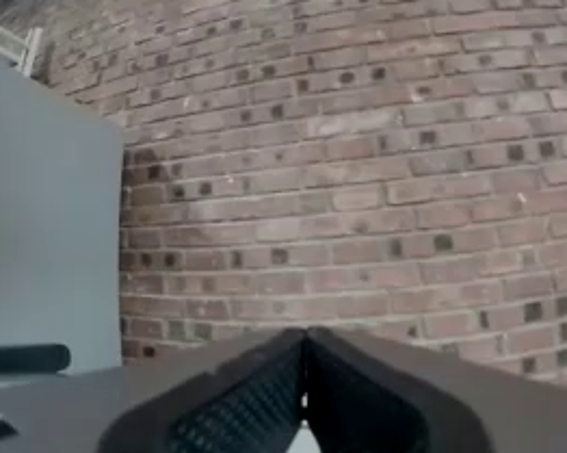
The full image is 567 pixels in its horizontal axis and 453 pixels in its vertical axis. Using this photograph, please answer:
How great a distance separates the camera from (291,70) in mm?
773

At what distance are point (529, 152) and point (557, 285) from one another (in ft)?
0.996

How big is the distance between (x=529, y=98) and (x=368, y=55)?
412mm

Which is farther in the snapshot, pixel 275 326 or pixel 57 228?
pixel 275 326

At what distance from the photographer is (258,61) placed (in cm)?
80.0

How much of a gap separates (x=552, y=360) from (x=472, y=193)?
0.421m

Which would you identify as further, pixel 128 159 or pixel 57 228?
pixel 128 159

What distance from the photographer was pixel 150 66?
89.9 centimetres

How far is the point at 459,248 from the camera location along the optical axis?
0.654m

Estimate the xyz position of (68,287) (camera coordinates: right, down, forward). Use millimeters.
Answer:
(-456, 143, 646)

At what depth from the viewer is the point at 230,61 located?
32.42 inches

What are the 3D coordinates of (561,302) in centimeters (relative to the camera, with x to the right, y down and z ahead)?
(59.7, 19.4, 58.3)

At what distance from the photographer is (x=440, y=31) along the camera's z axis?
0.670 metres

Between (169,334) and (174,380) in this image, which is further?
(169,334)

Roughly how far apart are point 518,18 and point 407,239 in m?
0.656

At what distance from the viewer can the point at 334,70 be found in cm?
74.3

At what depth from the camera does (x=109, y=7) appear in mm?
982

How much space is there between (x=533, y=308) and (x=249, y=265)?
0.645 metres

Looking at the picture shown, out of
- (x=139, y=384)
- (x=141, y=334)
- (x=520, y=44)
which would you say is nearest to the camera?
(x=139, y=384)

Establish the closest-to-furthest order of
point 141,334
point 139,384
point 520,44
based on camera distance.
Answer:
point 139,384, point 520,44, point 141,334

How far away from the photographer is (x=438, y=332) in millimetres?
660

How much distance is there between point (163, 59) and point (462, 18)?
34.34 inches

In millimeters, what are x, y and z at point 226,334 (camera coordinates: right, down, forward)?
(-138, 262, 792)
